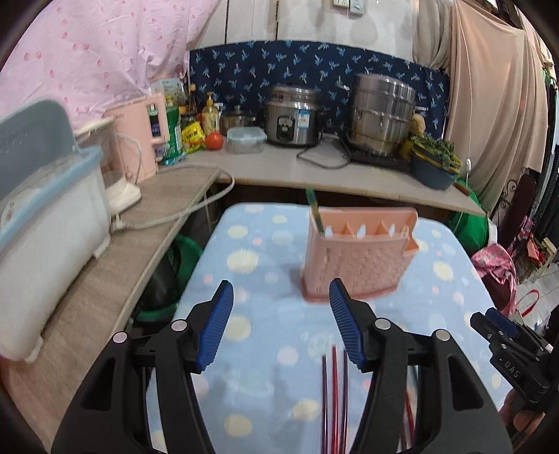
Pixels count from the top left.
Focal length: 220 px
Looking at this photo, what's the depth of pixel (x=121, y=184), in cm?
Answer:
42.3cm.
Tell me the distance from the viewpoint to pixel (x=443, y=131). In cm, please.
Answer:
82.9cm.
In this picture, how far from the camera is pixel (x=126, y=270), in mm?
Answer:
283mm.
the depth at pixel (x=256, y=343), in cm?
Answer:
27.8cm.
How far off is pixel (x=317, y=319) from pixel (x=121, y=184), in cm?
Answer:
53.1cm.
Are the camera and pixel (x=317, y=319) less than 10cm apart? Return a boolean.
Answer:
False
